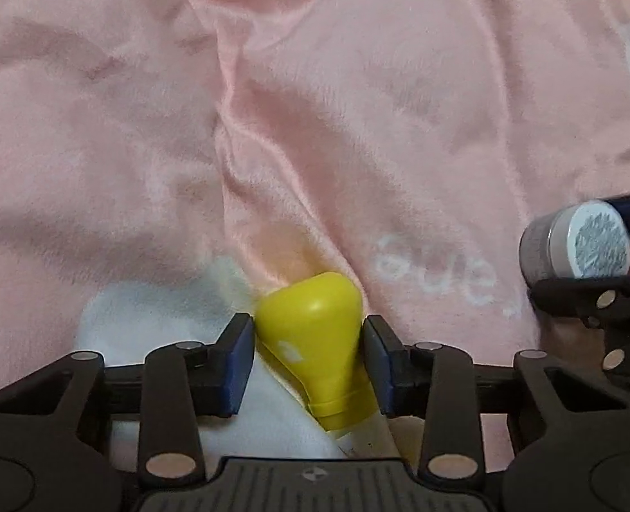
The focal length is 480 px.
| true distance pixel (51, 212) to pixel (11, 91) | 4cm |
| pixel (191, 160) → pixel (570, 357) length | 17cm |
| camera depth of pixel (51, 212) | 11cm |
| depth to pixel (463, 370) | 9cm |
| deeper object, pixel (341, 34) vs pixel (336, 495) | pixel (341, 34) |
